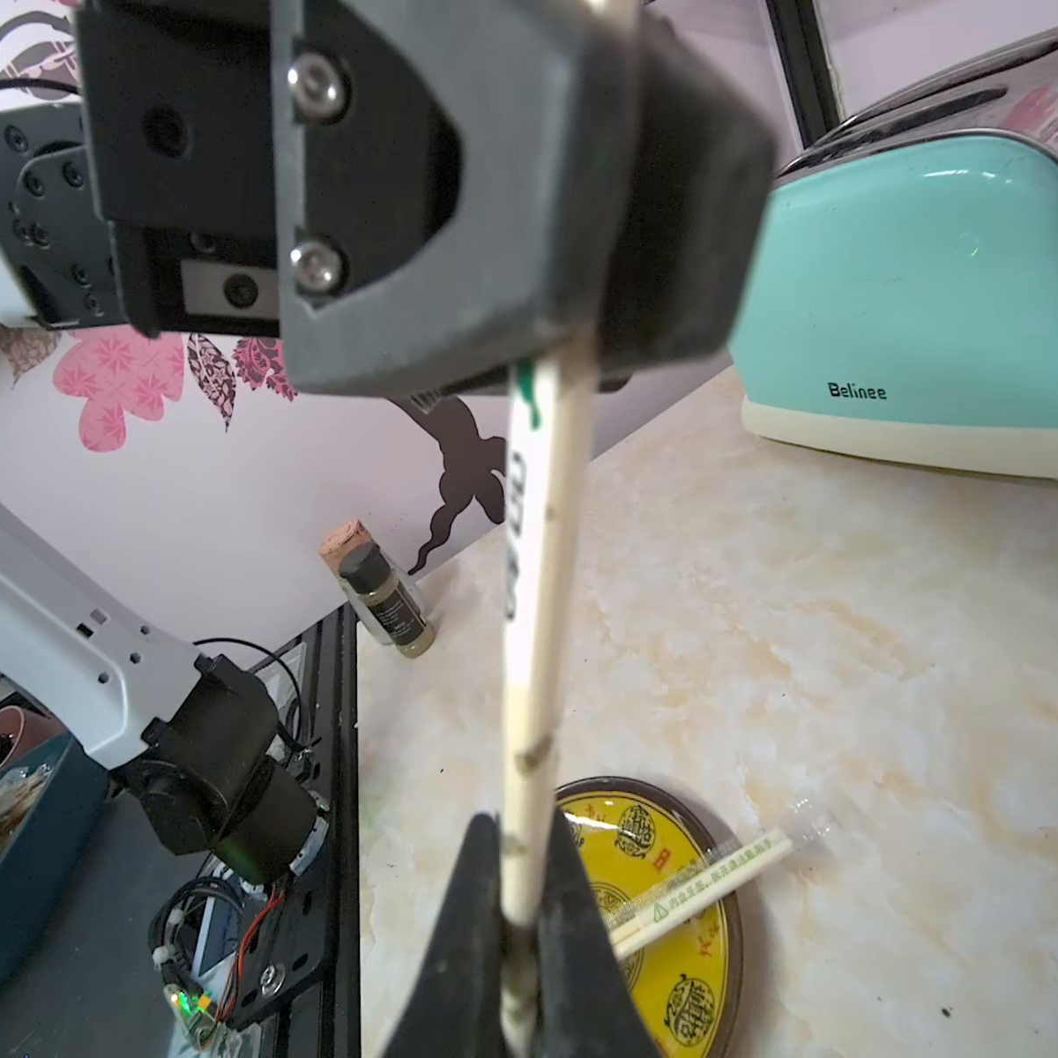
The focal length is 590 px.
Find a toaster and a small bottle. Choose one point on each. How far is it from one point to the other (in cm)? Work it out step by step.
Toaster: at (1002, 273), depth: about 30.4 cm
Small bottle: at (368, 570), depth: about 52.3 cm
Offset in the image plane: about 41.6 cm
Depth offset = 52.3 - 30.4 = 21.9 cm
Straight-line distance = sqrt(offset in the image plane^2 + depth offset^2) = sqrt(41.6^2 + 21.9^2) = 47.0 cm
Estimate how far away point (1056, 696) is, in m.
0.268
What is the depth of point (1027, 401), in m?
0.329
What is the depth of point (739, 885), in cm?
27.5
